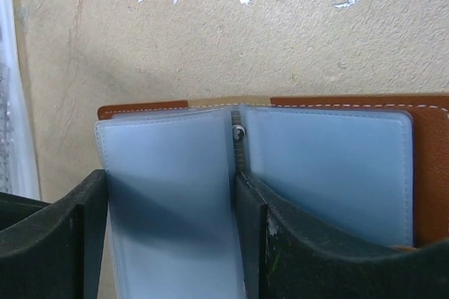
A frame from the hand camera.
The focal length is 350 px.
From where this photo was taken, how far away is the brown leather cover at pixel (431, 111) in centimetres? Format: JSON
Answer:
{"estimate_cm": 10.6}
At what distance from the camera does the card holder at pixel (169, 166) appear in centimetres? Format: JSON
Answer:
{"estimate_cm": 13.8}
